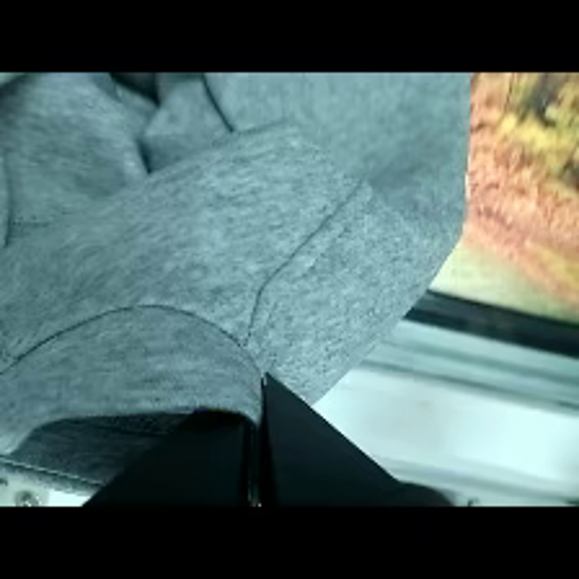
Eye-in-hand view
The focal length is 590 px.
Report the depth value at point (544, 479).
18.5 inches.
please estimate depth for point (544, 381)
17.4 inches.
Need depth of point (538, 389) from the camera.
17.4 inches.
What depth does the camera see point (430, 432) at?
18.0 inches.
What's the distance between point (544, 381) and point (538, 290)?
2.8 inches.
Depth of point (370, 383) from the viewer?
17.5 inches.
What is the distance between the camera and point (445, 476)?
18.3 inches.
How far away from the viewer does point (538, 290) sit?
16.4 inches.
